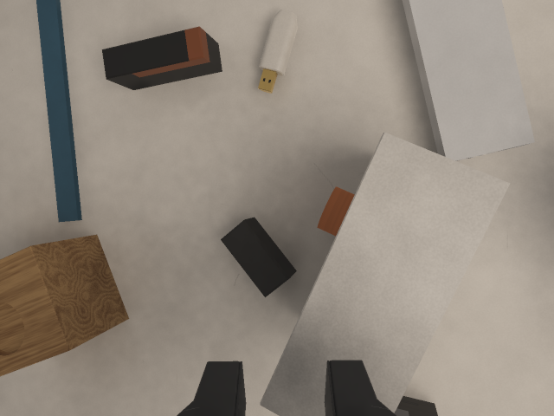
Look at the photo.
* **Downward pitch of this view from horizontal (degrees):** 77
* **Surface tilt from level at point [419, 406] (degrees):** 90
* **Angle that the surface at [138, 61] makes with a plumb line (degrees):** 90
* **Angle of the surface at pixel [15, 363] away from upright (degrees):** 90
